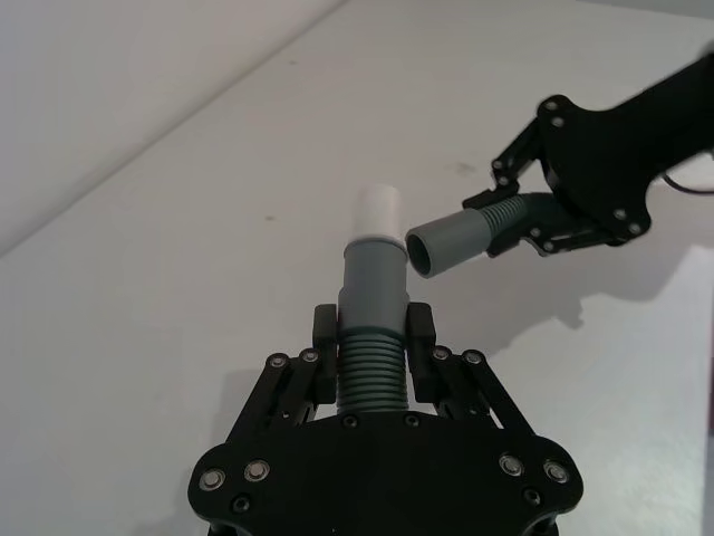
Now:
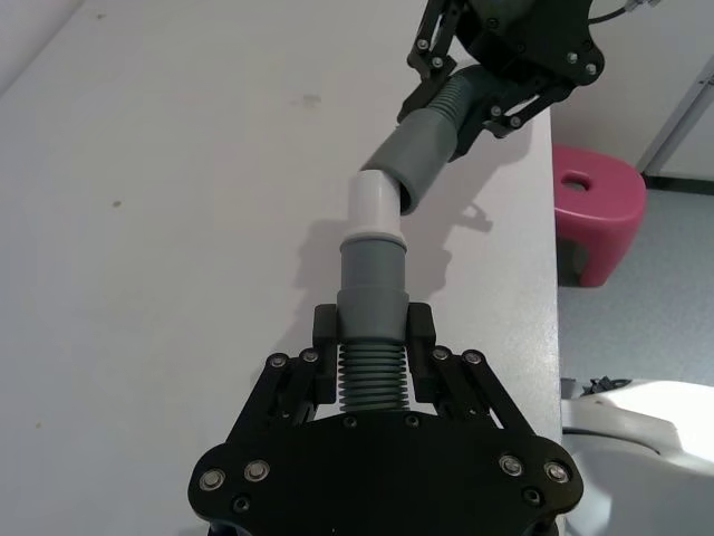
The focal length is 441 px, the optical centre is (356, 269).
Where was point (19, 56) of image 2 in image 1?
[224, 87]
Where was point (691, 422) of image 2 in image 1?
out of view
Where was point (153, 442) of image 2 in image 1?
hidden
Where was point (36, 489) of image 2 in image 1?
[148, 458]
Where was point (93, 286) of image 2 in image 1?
[236, 288]
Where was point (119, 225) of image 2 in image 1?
[271, 240]
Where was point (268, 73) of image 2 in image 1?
[429, 136]
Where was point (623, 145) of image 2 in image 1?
out of view
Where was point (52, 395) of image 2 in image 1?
[181, 376]
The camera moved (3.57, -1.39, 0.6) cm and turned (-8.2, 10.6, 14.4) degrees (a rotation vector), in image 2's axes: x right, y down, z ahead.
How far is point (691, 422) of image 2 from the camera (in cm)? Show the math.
In image 1: out of view, so can't triangulate
Estimated depth: about 86.9 cm
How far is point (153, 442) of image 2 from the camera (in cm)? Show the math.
In image 1: hidden, so can't triangulate
Estimated depth: about 25.0 cm
